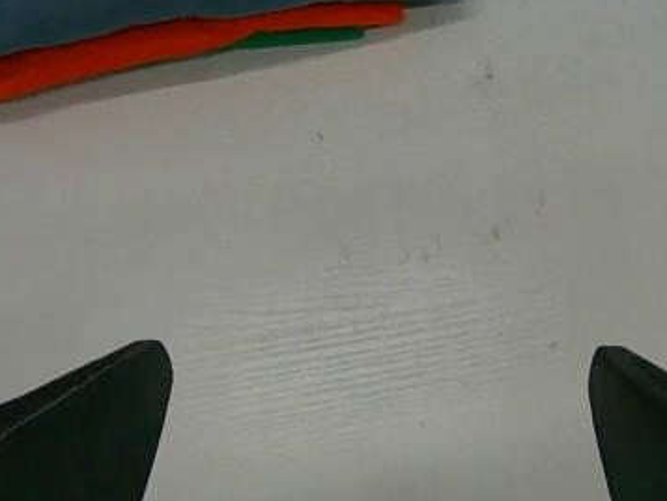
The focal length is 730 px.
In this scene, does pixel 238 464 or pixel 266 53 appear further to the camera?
pixel 266 53

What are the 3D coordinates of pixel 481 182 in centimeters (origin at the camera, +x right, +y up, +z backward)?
(7.5, 3.5, -36.9)

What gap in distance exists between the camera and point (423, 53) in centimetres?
38.7

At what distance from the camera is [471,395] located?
34.4 centimetres

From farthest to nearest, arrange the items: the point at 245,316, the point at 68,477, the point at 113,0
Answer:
the point at 245,316, the point at 113,0, the point at 68,477

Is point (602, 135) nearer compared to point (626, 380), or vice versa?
point (626, 380)

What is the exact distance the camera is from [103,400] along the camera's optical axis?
123 mm

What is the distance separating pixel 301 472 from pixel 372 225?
0.124 meters

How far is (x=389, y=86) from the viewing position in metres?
0.383

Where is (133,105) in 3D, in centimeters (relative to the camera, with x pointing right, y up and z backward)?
(-10.1, 7.4, -38.7)

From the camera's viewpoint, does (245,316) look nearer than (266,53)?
Yes

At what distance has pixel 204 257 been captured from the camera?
367mm

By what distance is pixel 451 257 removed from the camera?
36.0 centimetres

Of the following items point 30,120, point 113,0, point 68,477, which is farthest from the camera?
point 30,120

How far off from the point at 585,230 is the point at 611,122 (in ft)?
0.202

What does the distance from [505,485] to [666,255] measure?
141mm

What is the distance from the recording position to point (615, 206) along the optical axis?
36.2 centimetres

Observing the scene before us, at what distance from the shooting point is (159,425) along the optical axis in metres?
0.150

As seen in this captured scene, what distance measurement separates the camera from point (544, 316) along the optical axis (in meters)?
0.351

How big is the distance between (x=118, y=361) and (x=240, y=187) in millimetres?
246

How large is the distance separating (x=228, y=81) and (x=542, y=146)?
0.545 ft

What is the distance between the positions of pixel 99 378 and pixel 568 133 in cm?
30.7

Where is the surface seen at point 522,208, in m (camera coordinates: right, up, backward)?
(0.096, 0.021, -0.364)
